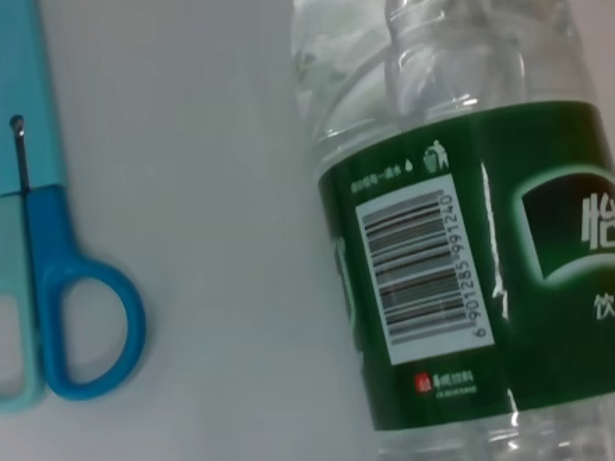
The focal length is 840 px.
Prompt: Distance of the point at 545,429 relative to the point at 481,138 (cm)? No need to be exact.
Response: roughly 5 centimetres

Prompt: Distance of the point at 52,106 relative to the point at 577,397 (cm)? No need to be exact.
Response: roughly 15 centimetres

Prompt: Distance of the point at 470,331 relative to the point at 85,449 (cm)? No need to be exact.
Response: roughly 11 centimetres

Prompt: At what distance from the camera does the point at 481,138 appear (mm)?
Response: Roughly 157 millimetres from the viewpoint.

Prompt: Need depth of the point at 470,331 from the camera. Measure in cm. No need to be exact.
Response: The camera is 15 centimetres from the point at 470,331.

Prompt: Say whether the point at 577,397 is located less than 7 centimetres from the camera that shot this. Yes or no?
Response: no

